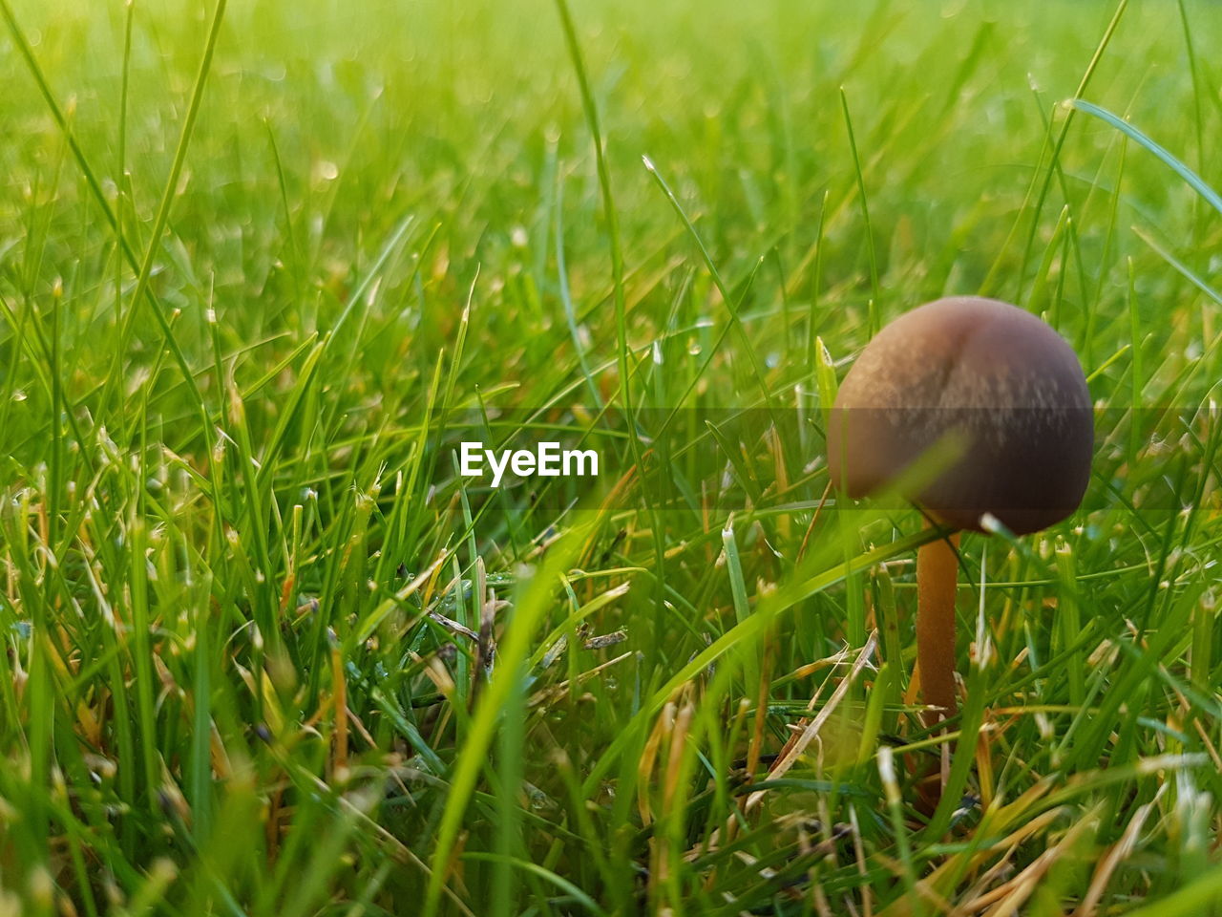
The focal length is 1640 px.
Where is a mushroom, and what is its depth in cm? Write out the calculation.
Position in the image: (989, 428)
Endpoints: (930, 725), (978, 296)
Size in pixels = sqrt((978 - 930)**2 + (725 - 296)**2) = 432 px
Real size ~ 3.5 cm
Distance = focal length * real size / size in pixels = 1640 * 3.5 / 432 = 13.3 cm
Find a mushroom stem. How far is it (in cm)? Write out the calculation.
Position in the image: (937, 625)
Endpoints: (926, 522), (934, 725)
Size in pixels = sqrt((934 - 926)**2 + (725 - 522)**2) = 203 px
Real size ~ 1.8 cm
Distance = focal length * real size / size in pixels = 1640 * 1.8 / 203 = 14.5 cm
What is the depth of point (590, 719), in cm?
15.1
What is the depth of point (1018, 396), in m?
0.13
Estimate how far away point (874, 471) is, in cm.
13.6
